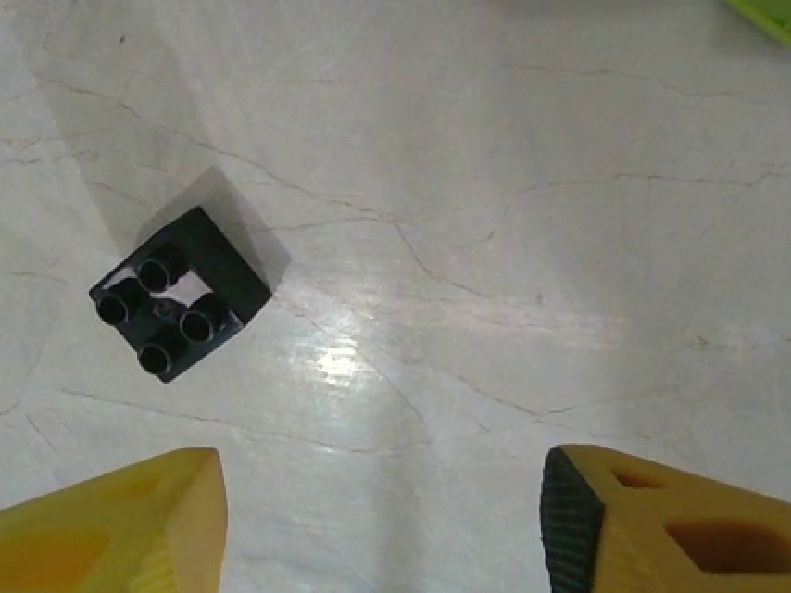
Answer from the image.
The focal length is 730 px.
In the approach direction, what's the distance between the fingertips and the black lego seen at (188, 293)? 84 mm
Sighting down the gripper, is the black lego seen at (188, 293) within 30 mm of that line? no
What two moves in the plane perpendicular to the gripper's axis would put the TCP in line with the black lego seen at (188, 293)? left: 48 mm, then down: 25 mm
